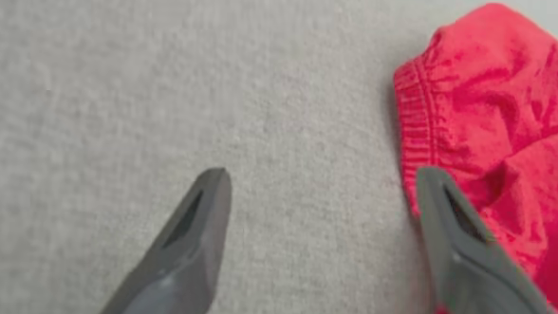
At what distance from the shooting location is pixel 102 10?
6.83 inches

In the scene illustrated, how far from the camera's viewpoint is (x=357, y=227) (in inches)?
7.23

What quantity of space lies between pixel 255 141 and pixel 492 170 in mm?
114

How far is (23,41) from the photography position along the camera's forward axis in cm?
15.0

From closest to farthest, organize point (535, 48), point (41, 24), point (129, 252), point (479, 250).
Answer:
point (479, 250)
point (129, 252)
point (41, 24)
point (535, 48)

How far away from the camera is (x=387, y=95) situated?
0.803ft

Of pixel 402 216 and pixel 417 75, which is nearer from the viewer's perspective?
pixel 402 216

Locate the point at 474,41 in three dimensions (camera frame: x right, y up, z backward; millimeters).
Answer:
(104, 62, -238)

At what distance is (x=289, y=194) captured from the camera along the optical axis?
0.571ft

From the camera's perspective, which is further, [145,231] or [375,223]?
[375,223]

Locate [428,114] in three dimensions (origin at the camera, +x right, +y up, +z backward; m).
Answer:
(0.071, 0.020, -0.215)

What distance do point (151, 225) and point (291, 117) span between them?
77 millimetres

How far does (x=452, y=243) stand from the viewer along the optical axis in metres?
0.078

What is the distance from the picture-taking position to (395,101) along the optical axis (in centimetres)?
24.6

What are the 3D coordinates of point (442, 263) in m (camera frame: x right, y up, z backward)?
(0.029, -0.019, -0.080)

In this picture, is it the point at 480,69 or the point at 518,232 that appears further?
the point at 480,69

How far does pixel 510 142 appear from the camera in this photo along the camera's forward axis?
236mm

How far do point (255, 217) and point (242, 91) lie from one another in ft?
0.175

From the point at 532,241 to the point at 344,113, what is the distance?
9.7 cm

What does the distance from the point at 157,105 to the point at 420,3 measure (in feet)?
0.912

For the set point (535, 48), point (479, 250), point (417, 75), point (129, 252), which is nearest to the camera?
point (479, 250)

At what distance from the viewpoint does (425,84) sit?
0.725 feet

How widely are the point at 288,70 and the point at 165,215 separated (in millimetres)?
93
